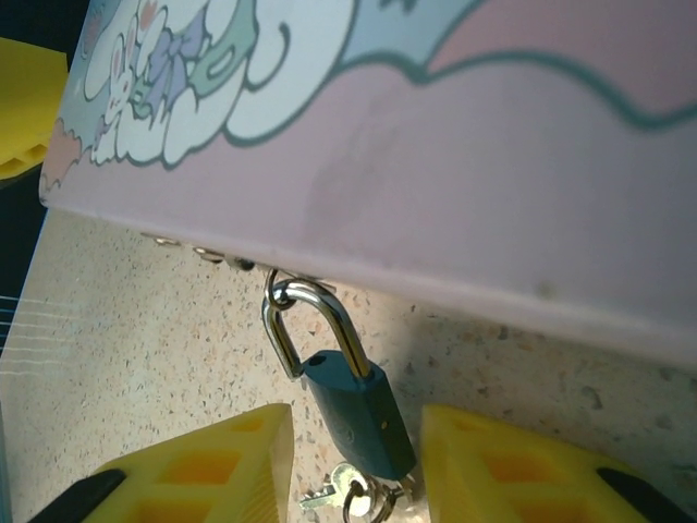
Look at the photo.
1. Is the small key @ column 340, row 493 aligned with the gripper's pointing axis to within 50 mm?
yes
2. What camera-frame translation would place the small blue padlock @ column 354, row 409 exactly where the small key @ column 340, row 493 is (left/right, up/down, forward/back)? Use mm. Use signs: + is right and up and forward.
[-4, -32, 26]
